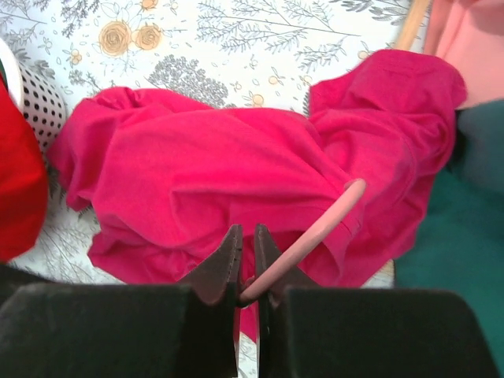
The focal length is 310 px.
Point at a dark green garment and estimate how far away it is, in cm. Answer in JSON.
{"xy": [457, 253], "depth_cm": 25.1}
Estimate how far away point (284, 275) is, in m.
0.09
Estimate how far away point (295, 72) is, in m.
0.30
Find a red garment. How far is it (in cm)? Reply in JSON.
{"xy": [170, 168], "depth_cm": 26.1}
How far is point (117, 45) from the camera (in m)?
0.34
